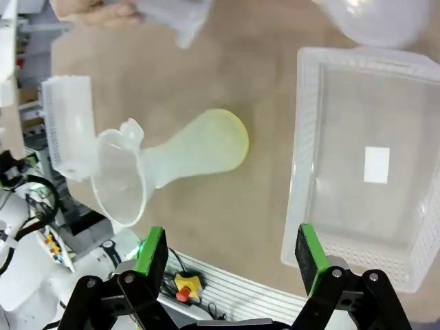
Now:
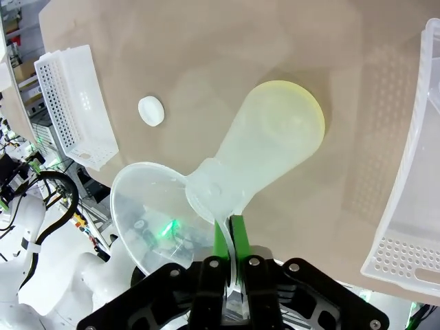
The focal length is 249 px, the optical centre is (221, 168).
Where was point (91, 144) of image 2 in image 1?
[78, 162]
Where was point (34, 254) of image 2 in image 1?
[11, 249]
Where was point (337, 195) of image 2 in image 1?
[265, 204]
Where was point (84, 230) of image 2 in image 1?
[58, 259]
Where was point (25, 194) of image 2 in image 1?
[14, 191]
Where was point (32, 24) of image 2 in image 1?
[37, 51]
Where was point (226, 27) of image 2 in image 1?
[187, 72]
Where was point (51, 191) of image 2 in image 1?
[31, 215]
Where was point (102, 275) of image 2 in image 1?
[68, 282]
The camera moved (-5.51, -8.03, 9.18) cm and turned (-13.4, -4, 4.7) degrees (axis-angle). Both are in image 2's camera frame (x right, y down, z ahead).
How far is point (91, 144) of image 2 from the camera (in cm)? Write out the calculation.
In image 1: (78, 162)
Lens distortion: too large to triangulate
Depth ≈ 61.5 cm
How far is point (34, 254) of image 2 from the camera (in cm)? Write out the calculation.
In image 1: (11, 249)
Lens distortion: too large to triangulate
Depth ≈ 52.3 cm
